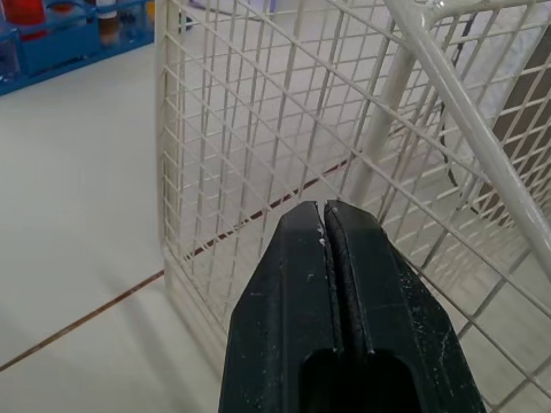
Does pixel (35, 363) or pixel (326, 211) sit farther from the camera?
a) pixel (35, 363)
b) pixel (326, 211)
a
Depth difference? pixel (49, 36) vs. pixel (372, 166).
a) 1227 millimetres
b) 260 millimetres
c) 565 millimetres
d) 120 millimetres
b
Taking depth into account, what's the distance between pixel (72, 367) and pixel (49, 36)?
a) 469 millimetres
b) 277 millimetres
b
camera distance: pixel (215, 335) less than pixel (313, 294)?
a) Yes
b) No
b
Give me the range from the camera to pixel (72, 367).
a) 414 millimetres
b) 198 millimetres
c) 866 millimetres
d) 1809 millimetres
b
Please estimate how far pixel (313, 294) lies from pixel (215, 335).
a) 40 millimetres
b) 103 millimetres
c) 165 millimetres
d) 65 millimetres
c
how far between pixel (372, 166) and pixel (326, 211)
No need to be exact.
17 millimetres
